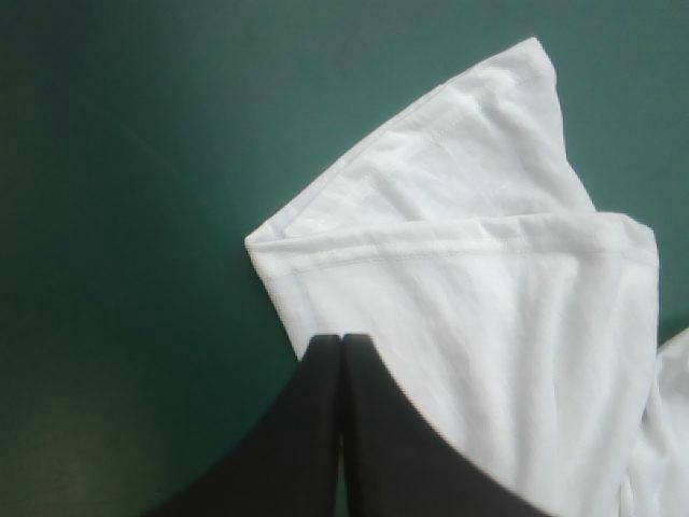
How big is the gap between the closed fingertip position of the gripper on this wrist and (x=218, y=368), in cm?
16.1

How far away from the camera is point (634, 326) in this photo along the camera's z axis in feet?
0.919

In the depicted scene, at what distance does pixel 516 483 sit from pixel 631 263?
128 millimetres

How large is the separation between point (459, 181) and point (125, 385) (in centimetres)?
19.6

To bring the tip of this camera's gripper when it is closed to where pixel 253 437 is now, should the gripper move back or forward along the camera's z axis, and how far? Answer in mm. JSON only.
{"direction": "back", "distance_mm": 43}

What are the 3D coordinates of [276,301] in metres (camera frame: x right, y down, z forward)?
(-0.032, 0.035, 0.268)

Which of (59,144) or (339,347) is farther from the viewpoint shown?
(59,144)

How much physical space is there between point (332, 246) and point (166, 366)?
10.1 cm

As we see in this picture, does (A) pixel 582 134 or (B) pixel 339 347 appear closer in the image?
(B) pixel 339 347

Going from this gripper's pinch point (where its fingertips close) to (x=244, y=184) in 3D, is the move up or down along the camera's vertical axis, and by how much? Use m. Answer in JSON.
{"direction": "up", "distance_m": 0.056}

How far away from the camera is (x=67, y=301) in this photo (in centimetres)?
26.2

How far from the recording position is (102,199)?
0.268 metres

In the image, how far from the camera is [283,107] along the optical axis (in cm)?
27.9

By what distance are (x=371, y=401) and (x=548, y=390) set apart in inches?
8.61

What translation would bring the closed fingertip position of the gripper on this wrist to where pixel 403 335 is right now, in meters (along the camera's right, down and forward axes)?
(0.030, 0.021, 0.152)

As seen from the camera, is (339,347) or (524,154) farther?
(524,154)

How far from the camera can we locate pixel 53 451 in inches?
10.06

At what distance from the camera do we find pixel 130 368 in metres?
0.261

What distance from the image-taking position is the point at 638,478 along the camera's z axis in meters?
0.273

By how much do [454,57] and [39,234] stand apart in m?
0.231

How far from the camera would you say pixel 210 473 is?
0.223 feet

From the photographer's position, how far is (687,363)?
0.922ft

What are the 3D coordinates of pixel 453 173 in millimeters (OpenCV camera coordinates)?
(60, -31, 281)

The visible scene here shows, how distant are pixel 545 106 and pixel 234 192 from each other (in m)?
0.172

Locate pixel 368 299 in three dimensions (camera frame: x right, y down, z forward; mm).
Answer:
(15, 35, 272)
